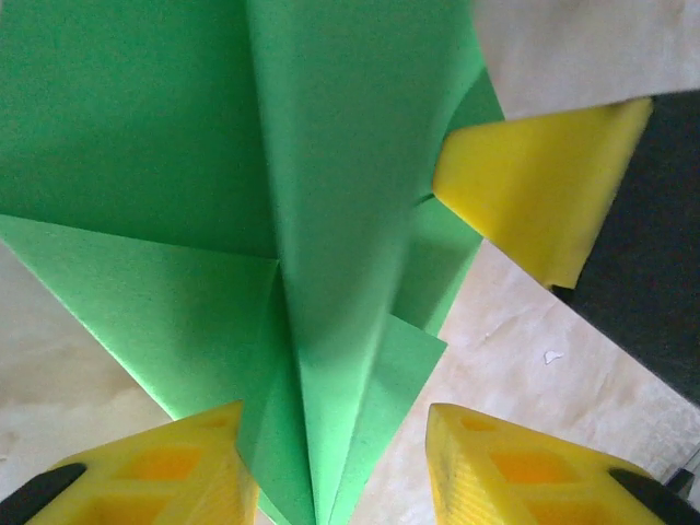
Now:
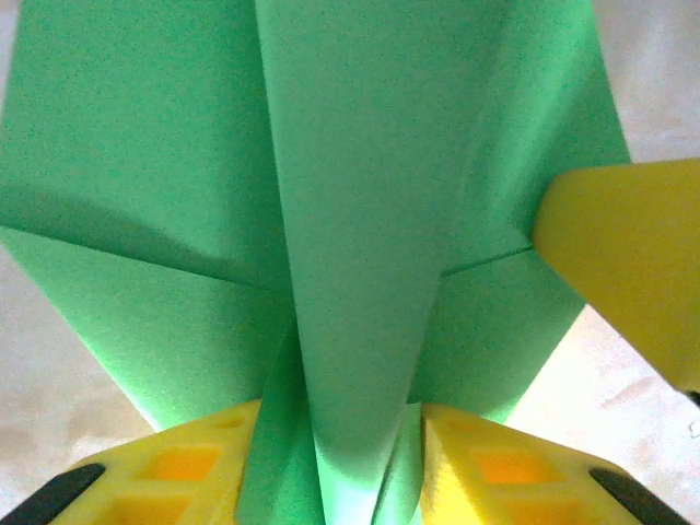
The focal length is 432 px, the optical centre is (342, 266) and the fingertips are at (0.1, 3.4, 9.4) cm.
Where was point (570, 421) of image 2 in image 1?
[460, 357]
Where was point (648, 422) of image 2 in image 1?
[516, 354]
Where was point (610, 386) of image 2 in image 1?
[489, 325]
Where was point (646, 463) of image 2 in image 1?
[516, 389]
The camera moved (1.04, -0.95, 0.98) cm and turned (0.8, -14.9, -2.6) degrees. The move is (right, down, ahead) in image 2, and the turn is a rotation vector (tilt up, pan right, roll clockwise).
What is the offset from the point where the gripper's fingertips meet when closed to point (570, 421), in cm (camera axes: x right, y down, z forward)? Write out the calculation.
Same point in image 1: (460, 357)
Lens distortion: small
Without the rotation = (460, 357) rotated by (-0.8, 14.9, 2.6) degrees = (589, 383)
Disparity in y = 383 − 421 = -38 px
Pixels from centre = 383 − 266 = 117 px
Depth = (focal length × move down − pixels from centre × move ahead) / disparity = (432 × (-0.95) − 117 × 0.98) / (-38) = (-410.4 − 114.66) / (-38) = -525.06 / (-38) = 13.8 cm
Right of the camera = (x − centre x) × depth / focal length = (570 − 342) × 13.8 / 432 = 7.3 cm
Down from the camera = (y − centre y) × depth / focal length = (421 − 266) × 13.8 / 432 = 5.0 cm
From the fingertips = (right, down, depth) − fingertips = (7.3, 5.0, 13.8) − (0.1, 3.4, 9.4) = (7.2, 1.6, 4.4) cm
Between the fingers? no
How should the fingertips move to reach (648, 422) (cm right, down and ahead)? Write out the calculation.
Same point in image 1: (516, 354)
Lens distortion: small
Without the rotation = (516, 354) rotated by (-0.8, 14.9, 2.6) degrees = (661, 387)
Disparity in y = 387 − 422 = -35 px
Pixels from centre = 387 − 266 = 121 px
Depth = (focal length × move down − pixels from centre × move ahead) / disparity = (432 × (-0.95) − 121 × 0.98) / (-35) = (-410.4 − 118.58) / (-35) = -528.98 / (-35) = 15.1 cm
Right of the camera ≈ 10.8 cm
Down from the camera ≈ 5.6 cm
From the fingertips = (right, down, depth) − fingertips = (10.8, 5.6, 15.1) − (0.1, 3.4, 9.4) = (10.7, 2.2, 5.7) cm
Between the fingers? no
